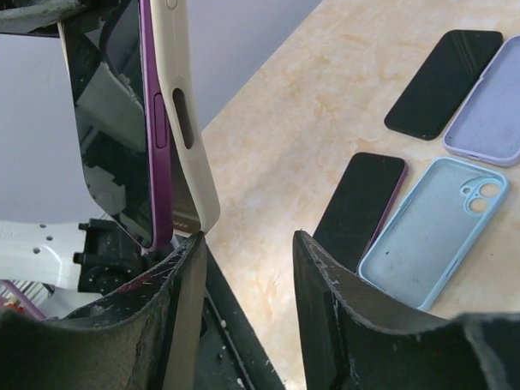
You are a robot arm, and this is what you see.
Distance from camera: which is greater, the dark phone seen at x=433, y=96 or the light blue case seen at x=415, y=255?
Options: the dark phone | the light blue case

the dark phone

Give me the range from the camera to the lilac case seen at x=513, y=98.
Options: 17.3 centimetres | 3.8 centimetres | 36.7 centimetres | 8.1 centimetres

36.7 centimetres

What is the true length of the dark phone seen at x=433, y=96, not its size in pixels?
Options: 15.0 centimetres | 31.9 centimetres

15.0 centimetres

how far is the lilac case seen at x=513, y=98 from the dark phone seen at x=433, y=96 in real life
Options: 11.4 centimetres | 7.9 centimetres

7.9 centimetres

